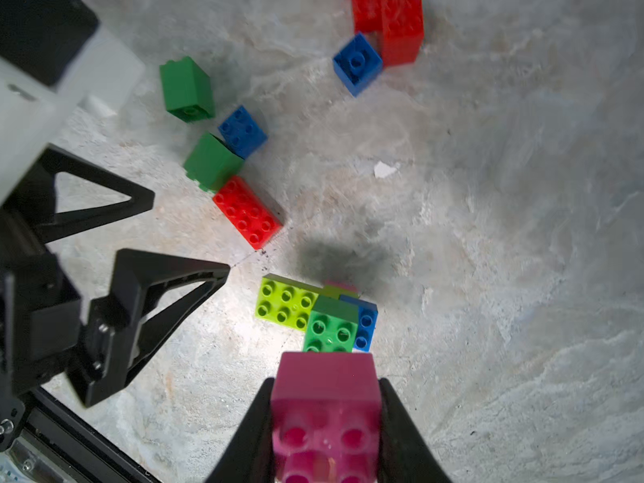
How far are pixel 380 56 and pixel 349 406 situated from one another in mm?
277

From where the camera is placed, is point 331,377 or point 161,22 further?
point 161,22

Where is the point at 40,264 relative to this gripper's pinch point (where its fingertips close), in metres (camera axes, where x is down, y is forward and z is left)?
(-0.041, 0.010, 0.110)

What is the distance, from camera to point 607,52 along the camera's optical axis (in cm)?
23.9

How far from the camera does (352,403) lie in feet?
0.26

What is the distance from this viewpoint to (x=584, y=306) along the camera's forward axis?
0.25m

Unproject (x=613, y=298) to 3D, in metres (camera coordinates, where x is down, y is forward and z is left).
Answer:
(0.048, 0.249, -0.266)

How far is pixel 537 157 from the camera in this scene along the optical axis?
0.25 meters

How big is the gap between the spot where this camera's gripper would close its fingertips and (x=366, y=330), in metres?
0.12

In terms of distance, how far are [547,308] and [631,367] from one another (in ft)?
0.29

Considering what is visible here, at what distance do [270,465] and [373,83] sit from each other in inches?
10.88

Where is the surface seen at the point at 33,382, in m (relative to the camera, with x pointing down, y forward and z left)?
(0.057, 0.119, 0.126)

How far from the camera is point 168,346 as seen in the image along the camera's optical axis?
290 millimetres

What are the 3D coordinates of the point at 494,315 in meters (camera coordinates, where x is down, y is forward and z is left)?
(0.065, 0.259, -0.163)

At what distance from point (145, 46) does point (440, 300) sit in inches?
14.93

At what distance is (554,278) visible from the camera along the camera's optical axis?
0.828 feet

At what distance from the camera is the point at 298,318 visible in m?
0.22

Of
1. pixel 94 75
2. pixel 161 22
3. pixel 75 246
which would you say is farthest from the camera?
pixel 75 246

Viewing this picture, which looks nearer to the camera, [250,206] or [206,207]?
[250,206]

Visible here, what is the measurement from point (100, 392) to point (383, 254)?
22.3cm

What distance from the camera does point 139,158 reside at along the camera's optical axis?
28.2cm

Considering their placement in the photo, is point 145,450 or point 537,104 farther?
point 145,450

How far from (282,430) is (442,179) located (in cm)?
24.1

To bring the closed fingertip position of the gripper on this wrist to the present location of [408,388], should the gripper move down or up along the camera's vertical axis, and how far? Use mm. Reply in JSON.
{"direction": "down", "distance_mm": 85}

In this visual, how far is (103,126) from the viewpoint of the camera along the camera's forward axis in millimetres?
283

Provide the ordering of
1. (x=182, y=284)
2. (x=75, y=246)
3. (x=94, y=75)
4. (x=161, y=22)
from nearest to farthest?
(x=94, y=75) → (x=182, y=284) → (x=161, y=22) → (x=75, y=246)

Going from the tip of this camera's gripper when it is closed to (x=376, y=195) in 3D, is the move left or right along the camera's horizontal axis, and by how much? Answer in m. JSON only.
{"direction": "right", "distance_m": 0.053}
